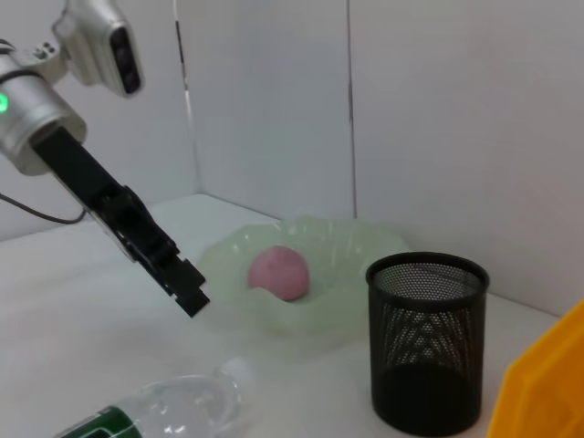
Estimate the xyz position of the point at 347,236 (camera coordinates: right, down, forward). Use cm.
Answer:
(5.7, 1.9, 64.2)

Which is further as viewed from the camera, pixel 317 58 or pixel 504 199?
pixel 317 58

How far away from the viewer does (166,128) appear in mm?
938

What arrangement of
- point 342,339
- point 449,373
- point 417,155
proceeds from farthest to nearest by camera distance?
1. point 417,155
2. point 342,339
3. point 449,373

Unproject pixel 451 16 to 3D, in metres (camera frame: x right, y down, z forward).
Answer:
(0.142, -0.188, 0.516)

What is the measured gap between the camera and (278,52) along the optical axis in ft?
2.37

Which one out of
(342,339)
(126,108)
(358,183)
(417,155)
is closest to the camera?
(342,339)

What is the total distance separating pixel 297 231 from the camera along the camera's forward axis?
65.7 centimetres

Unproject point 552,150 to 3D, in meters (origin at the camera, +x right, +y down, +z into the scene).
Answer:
(0.219, -0.061, 0.481)

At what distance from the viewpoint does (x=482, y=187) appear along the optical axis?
54.5 cm

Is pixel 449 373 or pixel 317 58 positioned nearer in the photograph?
pixel 449 373

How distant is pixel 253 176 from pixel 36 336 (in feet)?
1.33

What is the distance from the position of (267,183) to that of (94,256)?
0.26 metres

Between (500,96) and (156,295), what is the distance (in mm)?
407

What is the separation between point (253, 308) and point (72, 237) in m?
0.43

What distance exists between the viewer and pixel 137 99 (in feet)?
2.94

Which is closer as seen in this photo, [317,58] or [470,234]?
[470,234]

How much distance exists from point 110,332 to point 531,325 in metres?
0.40

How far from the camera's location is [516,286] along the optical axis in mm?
549

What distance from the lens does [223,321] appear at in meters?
0.55

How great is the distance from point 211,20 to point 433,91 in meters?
0.41

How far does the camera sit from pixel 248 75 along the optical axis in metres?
0.79

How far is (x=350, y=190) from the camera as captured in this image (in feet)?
2.26
